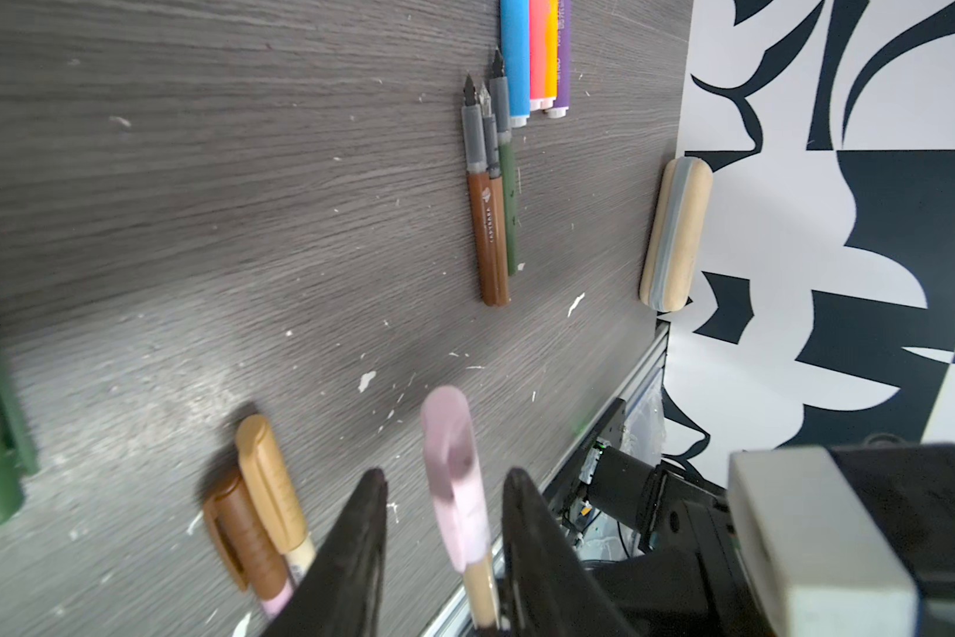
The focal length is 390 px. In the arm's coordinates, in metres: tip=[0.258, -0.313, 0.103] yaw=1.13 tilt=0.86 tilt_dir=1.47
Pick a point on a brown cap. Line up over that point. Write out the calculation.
Brown cap: at (254, 562)
Spot straight below the gripper: (266, 374)
Offset right in the image ≈ -0.014 m
Offset up in the image ≈ -0.065 m
Image right, in the arm's axes = (cos(yaw), sin(yaw)) = (cos(1.13), sin(1.13)) = (0.427, 0.904)
Image up, in the arm's axes = (-sin(yaw), cos(yaw)) = (-0.904, 0.427)
Move = offset right * image right + offset up * image up = -0.014 * (0.427, 0.904) + (-0.065) * (-0.904, 0.427) = (0.053, -0.040) m
Target = tip + move = (0.258, -0.313) + (0.053, -0.040) = (0.311, -0.353) m
Distance to move = sqrt(0.053^2 + (-0.040)^2) = 0.066 m
Lined up before the move (within 0.02 m)? 0.066 >= 0.02, so no
